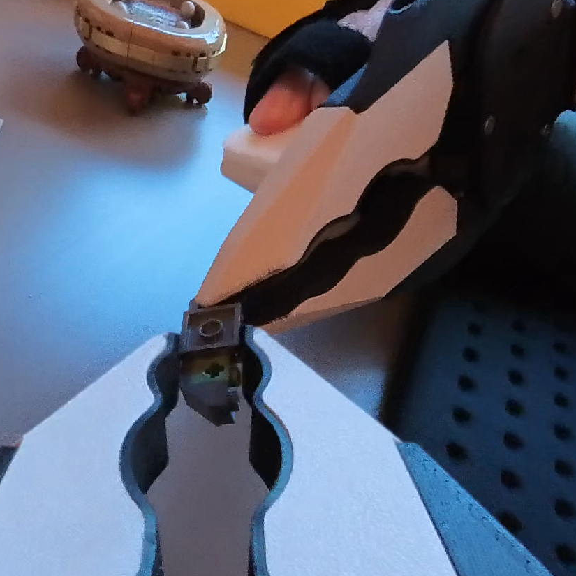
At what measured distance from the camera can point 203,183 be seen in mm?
360

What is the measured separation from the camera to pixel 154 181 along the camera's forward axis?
342 mm

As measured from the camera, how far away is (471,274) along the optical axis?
33.3 centimetres

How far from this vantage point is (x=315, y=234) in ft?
0.533

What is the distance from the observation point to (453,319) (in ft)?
0.973

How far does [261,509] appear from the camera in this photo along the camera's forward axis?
0.078 meters

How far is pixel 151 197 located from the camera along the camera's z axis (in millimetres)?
330

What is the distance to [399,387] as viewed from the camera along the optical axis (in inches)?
10.38
